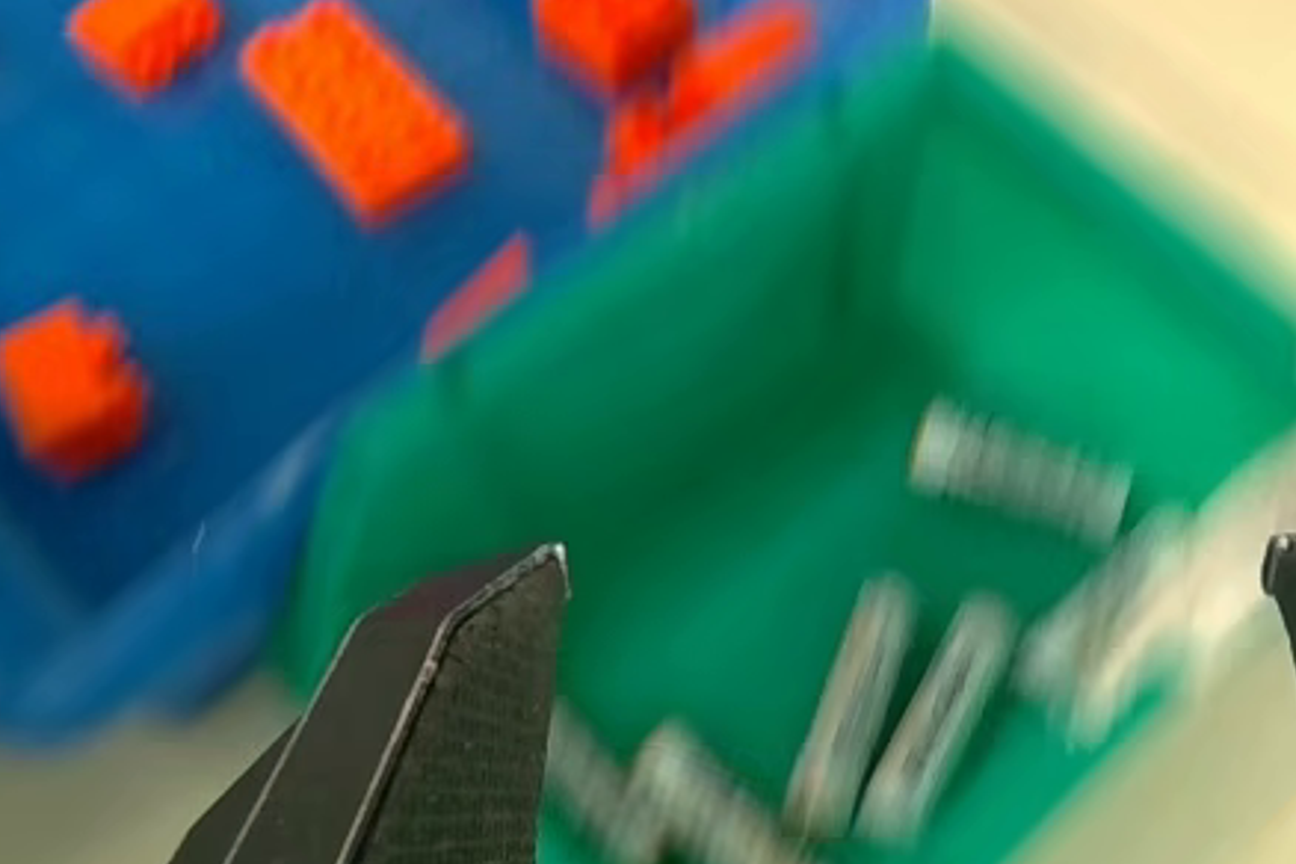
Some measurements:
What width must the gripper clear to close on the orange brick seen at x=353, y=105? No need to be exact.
35 millimeters.
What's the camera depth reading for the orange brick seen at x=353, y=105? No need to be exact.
304 millimeters.
